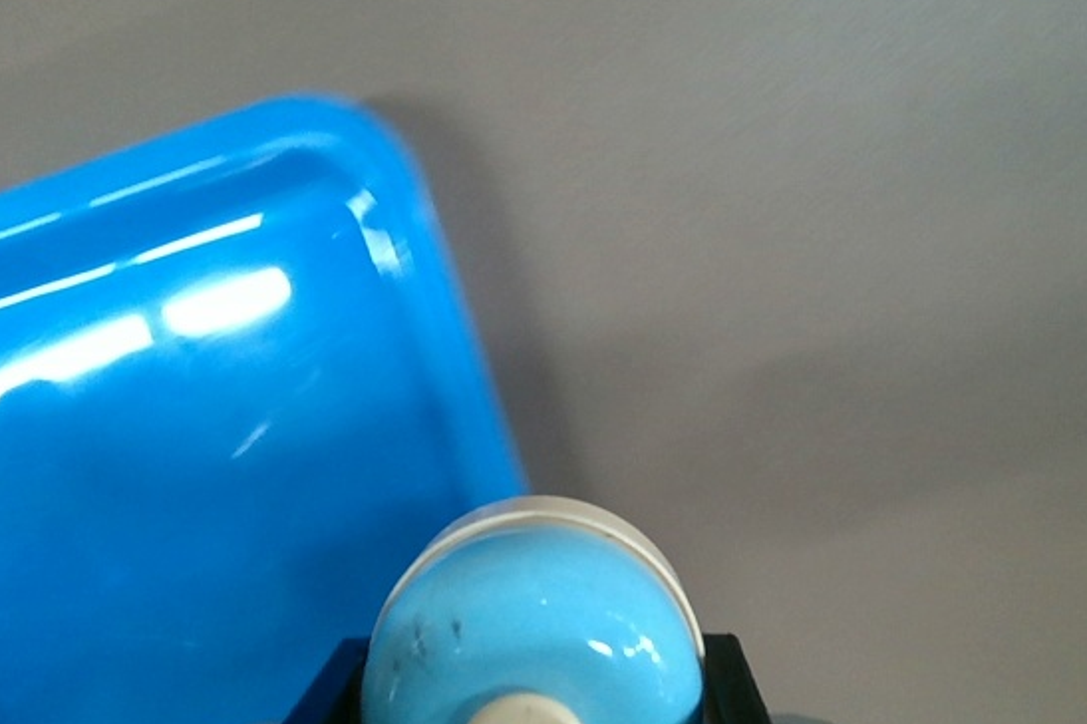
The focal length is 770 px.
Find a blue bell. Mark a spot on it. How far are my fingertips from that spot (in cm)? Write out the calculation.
Where the fingertips would meet: pixel (538, 667), depth ≈ 16.4 cm
Blue bell: pixel (533, 703), depth ≈ 11.2 cm
Forward = object depth − fingertip depth = 11.2 − 16.4 = -5.2 cm
Right of the fingertips ≈ 0.3 cm
Down from the fingertips ≈ -1.4 cm
Distance = √(forward² + right² + down²) = √((-5.2)² + 0.3² + (-1.4)²) = 5.4 cm
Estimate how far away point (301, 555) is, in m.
0.28
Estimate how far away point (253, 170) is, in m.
0.23
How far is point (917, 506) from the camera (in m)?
0.27
